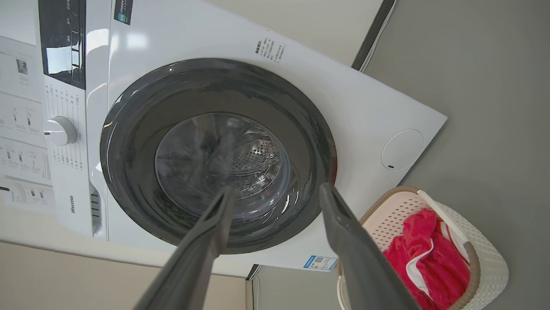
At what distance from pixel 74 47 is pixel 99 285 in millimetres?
1460

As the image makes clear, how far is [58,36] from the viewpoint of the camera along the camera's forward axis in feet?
1.324

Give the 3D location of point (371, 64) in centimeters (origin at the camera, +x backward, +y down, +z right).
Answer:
(-96.0, -49.0, 43.7)

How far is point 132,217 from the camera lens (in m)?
0.524

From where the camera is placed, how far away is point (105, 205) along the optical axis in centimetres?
57.7

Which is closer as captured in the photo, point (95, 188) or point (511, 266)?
point (511, 266)

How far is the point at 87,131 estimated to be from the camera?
1.582 feet

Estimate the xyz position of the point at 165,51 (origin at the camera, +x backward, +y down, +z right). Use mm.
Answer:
(-384, -223, -206)

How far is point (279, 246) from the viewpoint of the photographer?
691 mm

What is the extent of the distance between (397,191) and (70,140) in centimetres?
76.8

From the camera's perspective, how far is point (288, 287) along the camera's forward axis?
1133 mm

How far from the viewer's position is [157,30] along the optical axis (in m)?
0.368

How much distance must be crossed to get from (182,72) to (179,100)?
53mm

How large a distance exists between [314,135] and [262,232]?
12.52 inches

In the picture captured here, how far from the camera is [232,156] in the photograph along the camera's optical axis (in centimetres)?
53.8

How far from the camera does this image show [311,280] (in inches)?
37.04

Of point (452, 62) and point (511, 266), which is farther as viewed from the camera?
point (452, 62)

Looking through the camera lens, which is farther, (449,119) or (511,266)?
(449,119)

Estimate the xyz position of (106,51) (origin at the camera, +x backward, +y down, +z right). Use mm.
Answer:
(-413, -243, -343)

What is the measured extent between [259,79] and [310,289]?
90.3 centimetres

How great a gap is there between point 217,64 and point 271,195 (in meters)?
0.339
